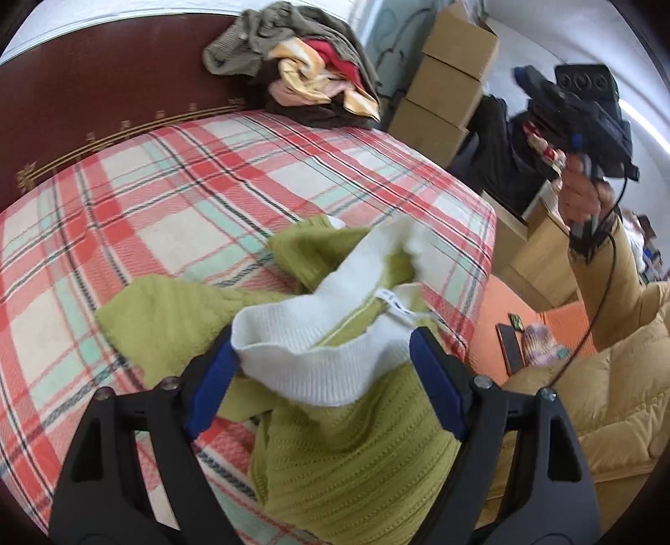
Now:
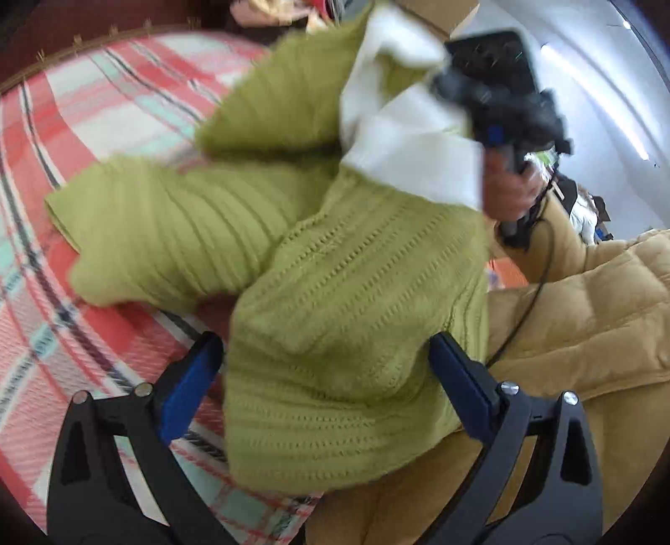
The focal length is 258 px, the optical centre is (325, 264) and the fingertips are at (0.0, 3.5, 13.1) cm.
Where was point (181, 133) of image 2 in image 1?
[242, 246]
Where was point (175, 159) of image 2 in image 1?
[240, 274]
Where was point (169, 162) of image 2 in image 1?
[234, 278]
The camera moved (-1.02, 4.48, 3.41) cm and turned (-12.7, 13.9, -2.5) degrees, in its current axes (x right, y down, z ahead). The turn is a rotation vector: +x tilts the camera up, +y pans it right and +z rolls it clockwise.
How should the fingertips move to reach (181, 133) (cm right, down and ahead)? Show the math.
Match in image 1: (242, 246)
Lens distortion: too large to triangulate
Depth by eye ≈ 20.2 cm
Right of the camera ≈ -14.3 cm
Down from the camera ≈ -12.9 cm
From the fingertips = (right, down, depth) - fingertips = (-14.3, -12.9, 20.2) - (0.0, 3.5, 13.1) = (-14.3, -16.4, 7.1) cm
Between the fingers? no
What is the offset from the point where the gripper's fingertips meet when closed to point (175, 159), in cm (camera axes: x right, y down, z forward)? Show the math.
Match in image 1: (240, 274)
Lens distortion: too large to triangulate
Depth by eye ≈ 18.5 cm
Right of the camera ≈ -13.1 cm
Down from the camera ≈ -9.2 cm
From the fingertips = (right, down, depth) - fingertips = (-13.1, -9.2, 18.5) - (0.0, 3.5, 13.1) = (-13.1, -12.7, 5.4) cm
Between the fingers? no
